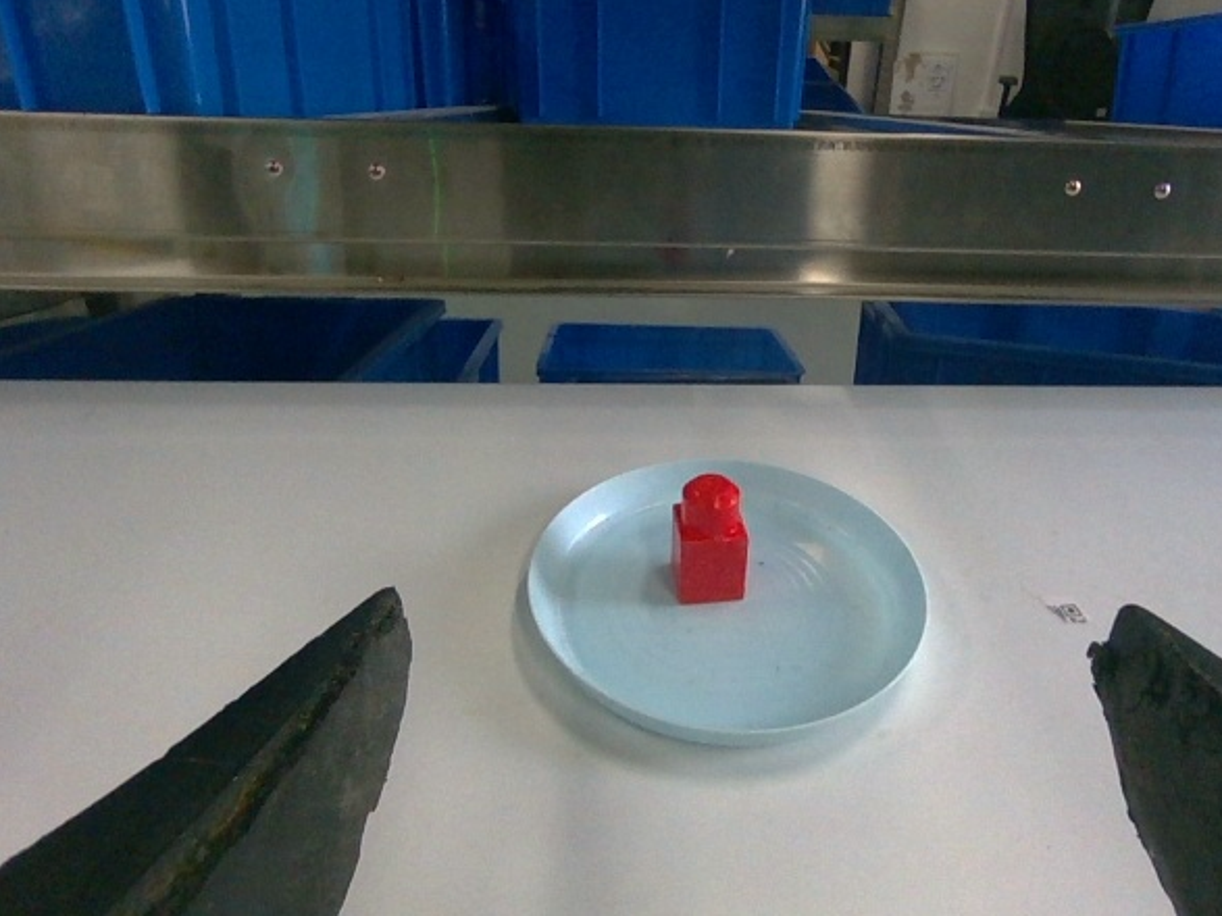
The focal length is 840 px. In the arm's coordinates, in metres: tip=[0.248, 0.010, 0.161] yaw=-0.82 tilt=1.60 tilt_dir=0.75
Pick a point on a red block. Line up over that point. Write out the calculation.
Red block: at (710, 540)
Going straight down, the gripper lands: below the picture
Offset right in the picture ~ 0.004 m
Offset up in the picture ~ 0.227 m
Picture right, in the arm's axes = (cos(yaw), sin(yaw)) = (cos(-0.82), sin(-0.82)) = (0.682, -0.731)
Picture up, in the arm's axes = (-sin(yaw), cos(yaw)) = (0.731, 0.682)
Move = offset right * picture right + offset up * picture up = 0.004 * (0.682, -0.731) + 0.227 * (0.731, 0.682) = (0.169, 0.152) m
Goal = tip + move = (0.248, 0.010) + (0.169, 0.152) = (0.417, 0.162) m
Distance to move = sqrt(0.169**2 + 0.152**2) = 0.227 m
Already lined up (within 0.02 m)? 0.227 >= 0.02, so no
